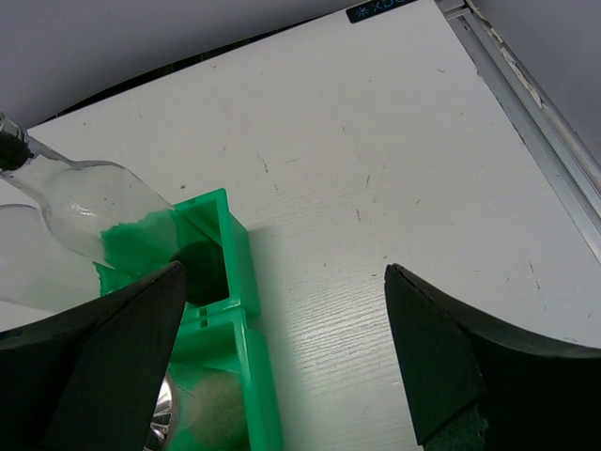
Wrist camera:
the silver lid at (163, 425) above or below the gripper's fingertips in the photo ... Below.
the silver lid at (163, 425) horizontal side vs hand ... Left.
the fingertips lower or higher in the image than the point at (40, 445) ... Higher.
